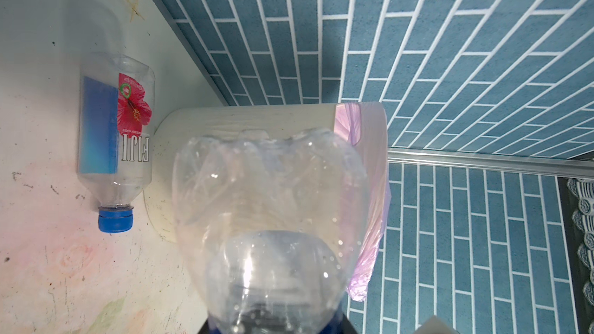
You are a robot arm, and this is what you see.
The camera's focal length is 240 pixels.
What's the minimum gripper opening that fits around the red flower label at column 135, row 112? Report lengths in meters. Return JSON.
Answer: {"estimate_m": 0.030}
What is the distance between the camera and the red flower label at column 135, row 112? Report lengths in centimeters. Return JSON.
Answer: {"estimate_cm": 23.3}
